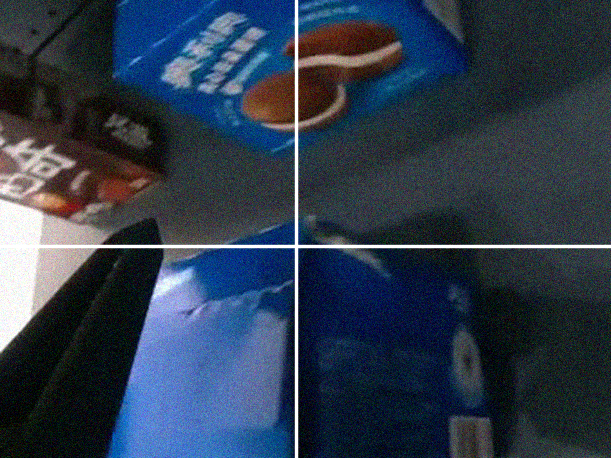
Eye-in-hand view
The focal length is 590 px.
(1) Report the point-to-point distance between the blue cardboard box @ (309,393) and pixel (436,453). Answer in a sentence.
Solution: I get 5.1 cm.
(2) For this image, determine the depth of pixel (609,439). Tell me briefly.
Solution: Depth: 16.6 cm.
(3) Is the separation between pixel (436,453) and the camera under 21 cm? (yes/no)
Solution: yes
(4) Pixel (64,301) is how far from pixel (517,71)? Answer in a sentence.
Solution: It comes to 18.6 cm.
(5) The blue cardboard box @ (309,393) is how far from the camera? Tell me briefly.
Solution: Depth: 13.1 cm.
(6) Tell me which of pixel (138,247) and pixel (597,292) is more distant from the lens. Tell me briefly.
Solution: Farther: pixel (597,292)
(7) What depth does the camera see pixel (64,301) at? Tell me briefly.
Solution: Approximately 10.1 cm.
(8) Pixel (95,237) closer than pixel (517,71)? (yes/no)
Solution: no
